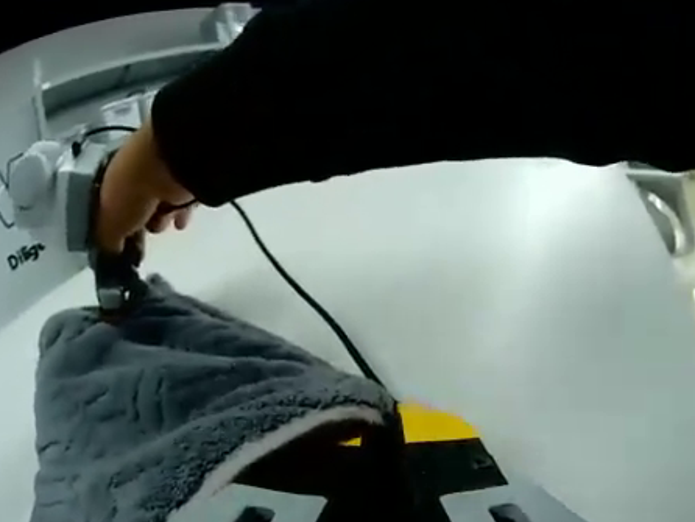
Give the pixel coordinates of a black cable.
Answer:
[293, 287]

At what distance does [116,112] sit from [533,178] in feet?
7.313

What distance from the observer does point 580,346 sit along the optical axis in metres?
0.126

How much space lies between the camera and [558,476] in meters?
0.077

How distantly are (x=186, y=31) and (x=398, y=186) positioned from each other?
10.736ft

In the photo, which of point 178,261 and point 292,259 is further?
point 178,261

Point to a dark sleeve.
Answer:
[499,47]

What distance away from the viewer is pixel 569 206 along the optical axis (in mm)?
276

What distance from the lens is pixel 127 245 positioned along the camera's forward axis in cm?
20.5

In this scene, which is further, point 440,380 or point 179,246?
point 179,246

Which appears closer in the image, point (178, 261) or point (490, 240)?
point (490, 240)

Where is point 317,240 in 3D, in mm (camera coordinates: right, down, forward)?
(-34, -22, 363)

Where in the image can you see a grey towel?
(170,429)

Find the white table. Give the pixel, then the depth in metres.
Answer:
(529, 310), 0.163 metres

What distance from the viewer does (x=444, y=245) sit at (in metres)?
0.268

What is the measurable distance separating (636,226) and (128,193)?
0.376 metres

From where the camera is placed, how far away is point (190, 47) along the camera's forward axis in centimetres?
189.3

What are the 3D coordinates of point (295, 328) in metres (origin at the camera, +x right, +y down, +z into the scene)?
(-0.035, 0.044, 0.214)

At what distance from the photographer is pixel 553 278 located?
0.182 metres

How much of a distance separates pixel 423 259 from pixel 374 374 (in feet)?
0.408

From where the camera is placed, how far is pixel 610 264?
0.568 ft
